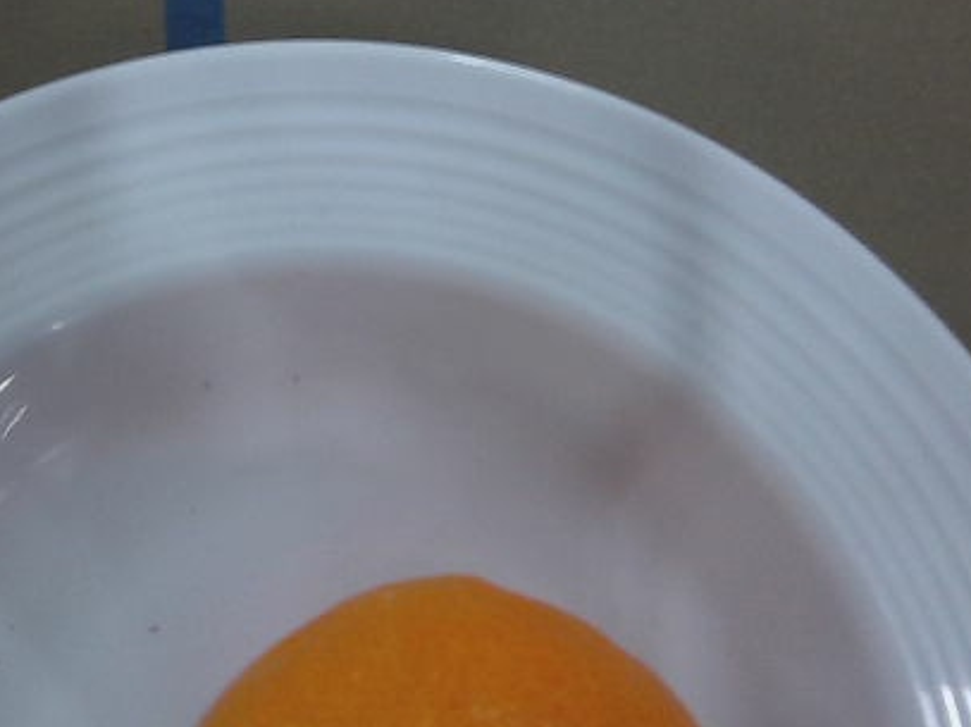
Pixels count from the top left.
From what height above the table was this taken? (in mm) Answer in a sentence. The camera is 182 millimetres above the table.
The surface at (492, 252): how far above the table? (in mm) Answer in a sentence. The surface at (492, 252) is 26 millimetres above the table.
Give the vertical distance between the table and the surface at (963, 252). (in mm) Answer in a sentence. Measured up from the table, the surface at (963, 252) is at 0 millimetres.
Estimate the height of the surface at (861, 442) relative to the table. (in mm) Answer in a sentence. Measured up from the table, the surface at (861, 442) is at 32 millimetres.
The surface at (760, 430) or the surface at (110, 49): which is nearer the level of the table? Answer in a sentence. The one that's lower is the surface at (110, 49).
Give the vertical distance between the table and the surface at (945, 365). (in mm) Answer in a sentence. The surface at (945, 365) is 35 millimetres above the table.
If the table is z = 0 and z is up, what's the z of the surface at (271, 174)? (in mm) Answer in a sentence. The surface at (271, 174) is 27 millimetres above the table.
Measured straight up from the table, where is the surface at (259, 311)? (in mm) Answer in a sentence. The surface at (259, 311) is 19 millimetres above the table.
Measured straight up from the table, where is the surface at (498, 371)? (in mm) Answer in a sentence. The surface at (498, 371) is 18 millimetres above the table.
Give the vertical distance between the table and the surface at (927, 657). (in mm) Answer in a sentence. Relative to the table, the height of the surface at (927, 657) is 33 millimetres.
